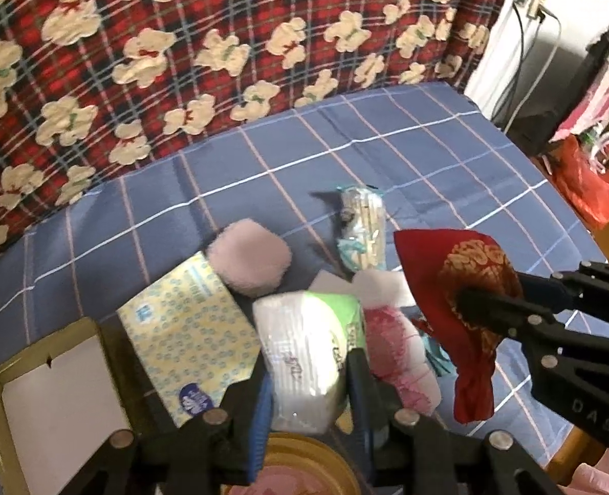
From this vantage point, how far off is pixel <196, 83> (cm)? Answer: 34.2 cm
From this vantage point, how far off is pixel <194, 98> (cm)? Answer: 35.8 cm
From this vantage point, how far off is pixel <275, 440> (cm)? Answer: 19.4 cm
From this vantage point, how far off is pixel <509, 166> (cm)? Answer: 43.2 cm
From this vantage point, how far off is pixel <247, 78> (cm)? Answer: 37.8 cm
